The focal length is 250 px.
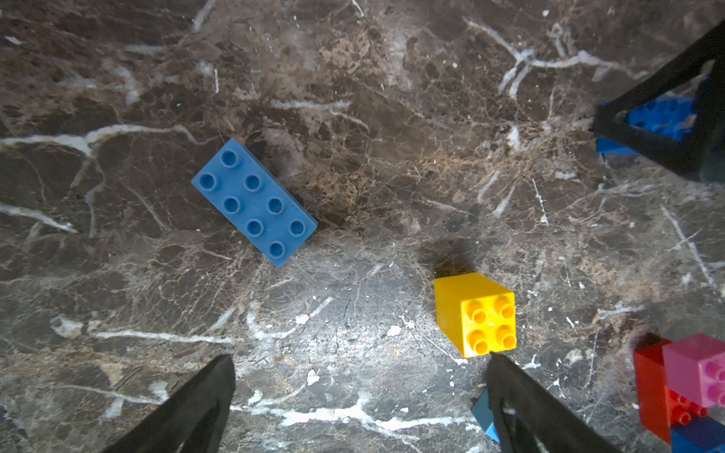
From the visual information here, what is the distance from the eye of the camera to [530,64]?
6.64 inches

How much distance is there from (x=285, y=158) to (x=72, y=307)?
0.152 metres

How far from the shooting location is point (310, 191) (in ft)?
0.527

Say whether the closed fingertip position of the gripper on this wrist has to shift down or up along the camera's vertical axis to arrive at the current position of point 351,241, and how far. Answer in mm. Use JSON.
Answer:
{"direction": "up", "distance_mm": 42}

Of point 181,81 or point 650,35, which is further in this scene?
point 650,35

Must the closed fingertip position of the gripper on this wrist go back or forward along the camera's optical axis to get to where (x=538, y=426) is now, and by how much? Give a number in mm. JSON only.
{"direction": "back", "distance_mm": 26}

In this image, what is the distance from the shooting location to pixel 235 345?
165 millimetres

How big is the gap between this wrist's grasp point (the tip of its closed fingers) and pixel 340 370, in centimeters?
9.1

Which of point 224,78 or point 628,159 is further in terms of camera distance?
point 628,159

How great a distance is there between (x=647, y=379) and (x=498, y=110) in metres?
0.228

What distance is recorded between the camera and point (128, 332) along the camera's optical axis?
0.156m

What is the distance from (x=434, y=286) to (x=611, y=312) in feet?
0.485

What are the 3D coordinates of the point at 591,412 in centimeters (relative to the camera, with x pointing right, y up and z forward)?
(18.8, -14.0, 20.4)

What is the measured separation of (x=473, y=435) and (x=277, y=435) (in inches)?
5.75

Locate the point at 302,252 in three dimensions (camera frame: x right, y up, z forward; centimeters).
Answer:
(-3.7, -1.5, 16.4)

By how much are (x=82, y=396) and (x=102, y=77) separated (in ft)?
0.592

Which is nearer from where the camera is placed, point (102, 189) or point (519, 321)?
point (102, 189)

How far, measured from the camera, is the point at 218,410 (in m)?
0.085

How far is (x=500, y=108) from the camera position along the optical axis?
0.169 meters

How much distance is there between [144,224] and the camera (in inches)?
5.95

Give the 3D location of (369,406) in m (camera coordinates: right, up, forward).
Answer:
(0.007, -0.120, 0.180)

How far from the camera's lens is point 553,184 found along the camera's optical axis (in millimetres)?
179

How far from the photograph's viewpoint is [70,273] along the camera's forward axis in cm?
14.9

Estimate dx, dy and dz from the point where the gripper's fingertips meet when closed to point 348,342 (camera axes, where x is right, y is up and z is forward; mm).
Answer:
(-7, -23, 78)

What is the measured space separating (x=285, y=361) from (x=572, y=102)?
257mm
